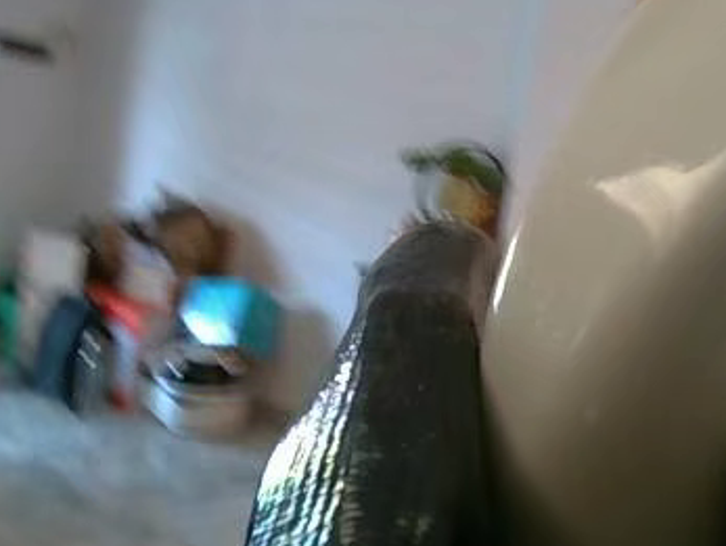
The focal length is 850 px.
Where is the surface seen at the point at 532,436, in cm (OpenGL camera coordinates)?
(1.2, -1.2, -6.0)

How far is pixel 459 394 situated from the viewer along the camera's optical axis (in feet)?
0.207

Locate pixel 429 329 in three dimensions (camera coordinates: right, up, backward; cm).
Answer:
(0.5, -0.4, -6.7)

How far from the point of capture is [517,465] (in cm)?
6.1

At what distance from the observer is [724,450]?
5.9 centimetres

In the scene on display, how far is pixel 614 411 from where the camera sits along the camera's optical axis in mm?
57

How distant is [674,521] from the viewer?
6.0 cm

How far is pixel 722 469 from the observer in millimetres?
60

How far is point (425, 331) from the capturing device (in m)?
0.067

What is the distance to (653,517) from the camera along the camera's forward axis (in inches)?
2.37

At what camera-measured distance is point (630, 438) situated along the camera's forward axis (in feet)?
0.189

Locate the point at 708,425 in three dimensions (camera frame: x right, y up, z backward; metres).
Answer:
(0.024, -0.011, -0.058)
